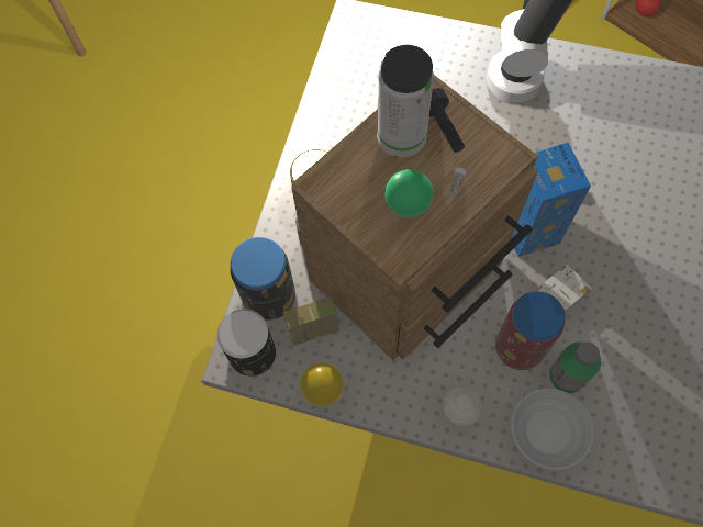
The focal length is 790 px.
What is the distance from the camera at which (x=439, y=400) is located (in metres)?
1.202

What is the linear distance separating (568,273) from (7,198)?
5.600 feet

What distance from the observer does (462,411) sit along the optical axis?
1.141 metres

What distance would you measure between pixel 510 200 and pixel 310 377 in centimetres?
38.9

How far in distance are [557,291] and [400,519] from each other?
913mm

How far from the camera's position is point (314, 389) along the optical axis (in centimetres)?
114.9

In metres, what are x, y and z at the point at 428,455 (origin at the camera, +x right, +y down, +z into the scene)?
(0.191, 0.475, 1.978)

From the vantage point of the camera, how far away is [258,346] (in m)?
1.126

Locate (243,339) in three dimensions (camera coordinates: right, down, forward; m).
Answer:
(-0.155, 0.109, 1.130)

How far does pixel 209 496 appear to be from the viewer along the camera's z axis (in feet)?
6.391

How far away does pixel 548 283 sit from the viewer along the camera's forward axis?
1244 millimetres

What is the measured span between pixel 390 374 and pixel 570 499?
0.939m

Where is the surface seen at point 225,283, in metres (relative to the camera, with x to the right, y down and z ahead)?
(-0.345, 0.056, 2.164)

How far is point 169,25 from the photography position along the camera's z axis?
2.508 metres

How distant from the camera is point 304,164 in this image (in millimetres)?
1324

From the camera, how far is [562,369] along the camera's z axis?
3.739 ft

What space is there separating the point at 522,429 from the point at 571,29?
166.2 centimetres

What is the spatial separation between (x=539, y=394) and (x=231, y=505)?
103.5cm

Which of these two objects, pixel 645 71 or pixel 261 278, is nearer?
pixel 261 278
